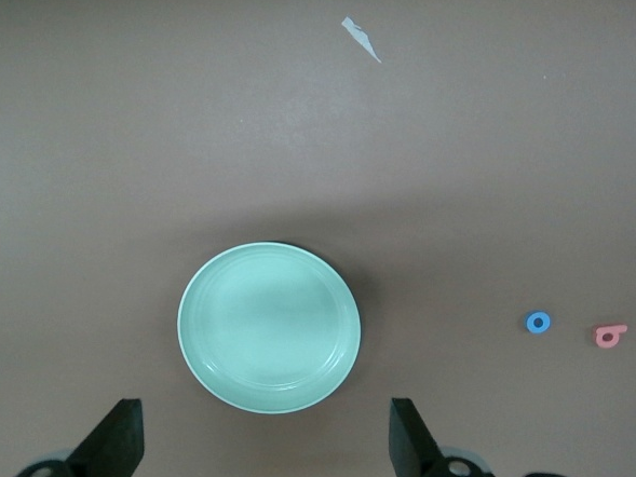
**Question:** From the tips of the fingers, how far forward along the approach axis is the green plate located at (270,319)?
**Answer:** Around 307 mm.

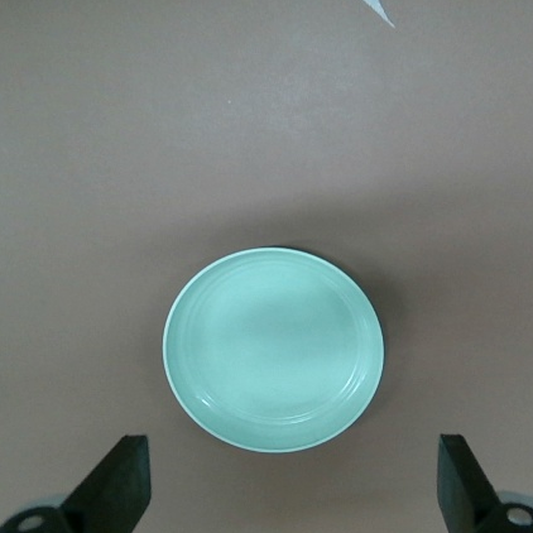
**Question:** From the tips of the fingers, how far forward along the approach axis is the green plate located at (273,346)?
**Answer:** Around 297 mm.

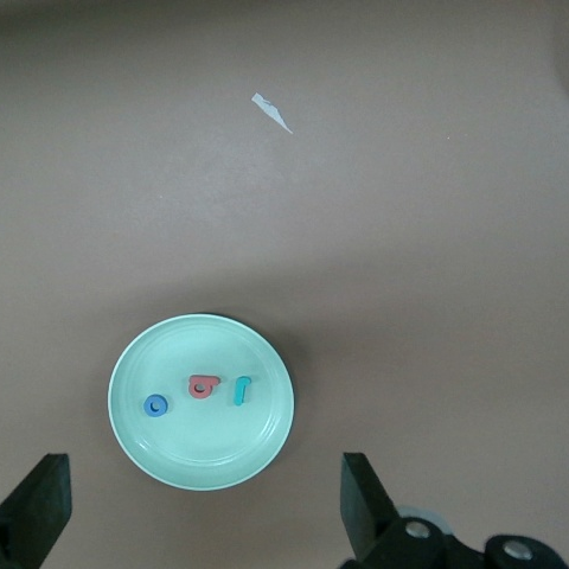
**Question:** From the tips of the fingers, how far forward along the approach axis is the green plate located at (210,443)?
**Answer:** Around 344 mm.

